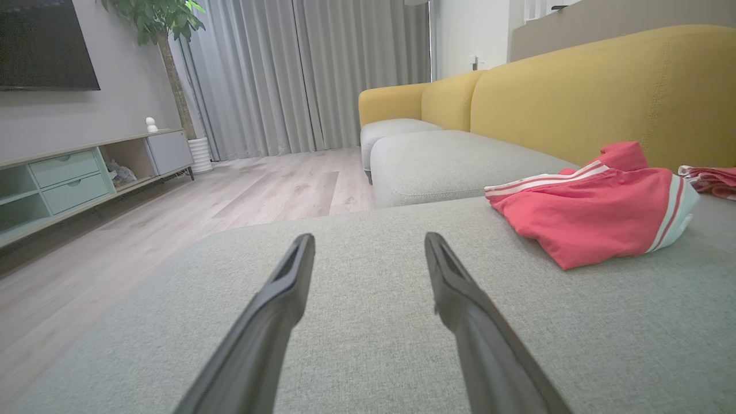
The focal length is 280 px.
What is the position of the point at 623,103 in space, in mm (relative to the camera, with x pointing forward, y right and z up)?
(663, 627, 285)

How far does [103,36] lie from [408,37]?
2.923m

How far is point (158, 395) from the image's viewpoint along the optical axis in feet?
0.680

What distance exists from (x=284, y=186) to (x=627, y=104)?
199.1cm

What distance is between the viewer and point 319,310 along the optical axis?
10.57 inches

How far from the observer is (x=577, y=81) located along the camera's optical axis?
803 millimetres

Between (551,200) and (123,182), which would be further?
(123,182)

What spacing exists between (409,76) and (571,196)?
11.658 feet

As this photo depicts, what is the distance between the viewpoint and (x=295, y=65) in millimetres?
3329

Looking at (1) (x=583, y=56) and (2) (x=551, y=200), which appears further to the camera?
(1) (x=583, y=56)

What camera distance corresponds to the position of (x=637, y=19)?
34.43 inches

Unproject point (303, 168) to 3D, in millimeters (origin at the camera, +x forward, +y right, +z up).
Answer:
(2733, -626, 494)

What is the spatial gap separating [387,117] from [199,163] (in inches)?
79.71

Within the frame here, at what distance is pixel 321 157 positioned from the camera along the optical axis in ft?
10.440

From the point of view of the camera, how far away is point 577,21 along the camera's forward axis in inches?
44.75

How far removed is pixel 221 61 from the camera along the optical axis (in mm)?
3277

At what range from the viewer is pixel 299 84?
3.408 m

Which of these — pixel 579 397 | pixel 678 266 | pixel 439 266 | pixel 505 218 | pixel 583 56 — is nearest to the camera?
pixel 439 266

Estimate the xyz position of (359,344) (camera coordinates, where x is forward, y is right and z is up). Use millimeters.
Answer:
(229, -7, -103)

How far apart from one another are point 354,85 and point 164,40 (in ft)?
6.491

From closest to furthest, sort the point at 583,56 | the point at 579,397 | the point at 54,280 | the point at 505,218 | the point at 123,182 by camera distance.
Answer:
the point at 579,397
the point at 505,218
the point at 583,56
the point at 54,280
the point at 123,182

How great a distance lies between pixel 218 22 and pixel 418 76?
2.411m

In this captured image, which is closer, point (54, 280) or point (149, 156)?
point (54, 280)
